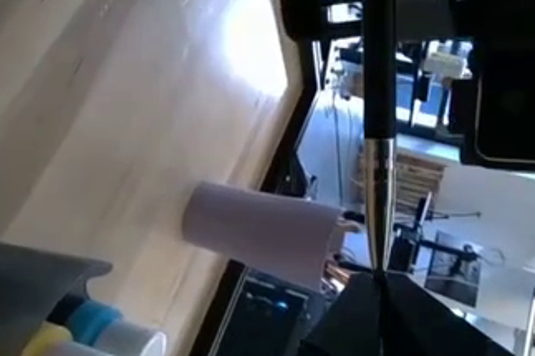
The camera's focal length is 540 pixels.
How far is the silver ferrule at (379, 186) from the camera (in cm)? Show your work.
Physical size ≈ 2.4 cm
Edges: (379, 139), (379, 269)
Size in the image = 269 - 139 = 130 px
Depth = focal length * physical size / size in the image = 540 * 2.4 / 130 = 10.0 cm
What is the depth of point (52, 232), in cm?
30.0
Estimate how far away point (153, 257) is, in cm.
42.5
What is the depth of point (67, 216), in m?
0.31
